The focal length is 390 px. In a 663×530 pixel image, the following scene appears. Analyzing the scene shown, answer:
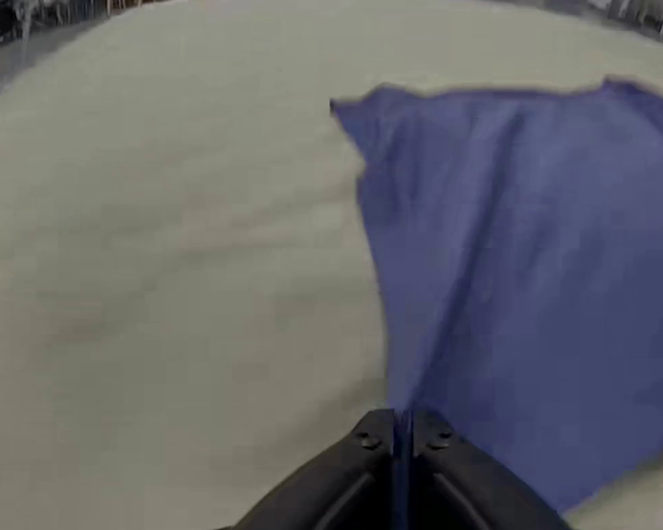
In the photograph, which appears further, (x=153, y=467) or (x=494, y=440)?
(x=153, y=467)

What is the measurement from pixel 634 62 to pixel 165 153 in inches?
35.73

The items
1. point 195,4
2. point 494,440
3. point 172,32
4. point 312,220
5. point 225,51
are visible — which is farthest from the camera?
point 195,4

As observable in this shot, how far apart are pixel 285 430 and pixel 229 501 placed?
4.1 centimetres

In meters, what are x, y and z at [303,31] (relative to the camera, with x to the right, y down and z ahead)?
(-0.062, -0.397, 0.585)

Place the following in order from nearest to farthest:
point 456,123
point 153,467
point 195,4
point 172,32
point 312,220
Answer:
point 153,467 < point 312,220 < point 456,123 < point 172,32 < point 195,4

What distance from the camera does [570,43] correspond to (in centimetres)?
61.5

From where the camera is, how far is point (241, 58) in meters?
0.496

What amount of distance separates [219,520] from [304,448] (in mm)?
50

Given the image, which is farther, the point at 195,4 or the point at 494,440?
the point at 195,4

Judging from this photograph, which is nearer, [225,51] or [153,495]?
[153,495]

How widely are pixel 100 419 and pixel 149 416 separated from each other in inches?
1.17

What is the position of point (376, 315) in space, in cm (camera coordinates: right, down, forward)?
(2.4, 2.7, 20.3)

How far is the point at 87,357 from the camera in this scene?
0.634 feet

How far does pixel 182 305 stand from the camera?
0.704 ft

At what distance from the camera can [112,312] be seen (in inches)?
8.39

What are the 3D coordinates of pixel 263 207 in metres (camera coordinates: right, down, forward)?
(-0.048, -0.039, 0.266)

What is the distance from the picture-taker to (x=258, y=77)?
0.437m

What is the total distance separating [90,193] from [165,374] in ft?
0.669

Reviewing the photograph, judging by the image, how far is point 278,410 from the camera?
17.2 centimetres

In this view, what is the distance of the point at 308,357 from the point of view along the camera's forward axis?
18.9cm

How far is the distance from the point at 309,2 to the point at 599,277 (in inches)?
36.51

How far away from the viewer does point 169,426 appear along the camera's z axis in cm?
16.8
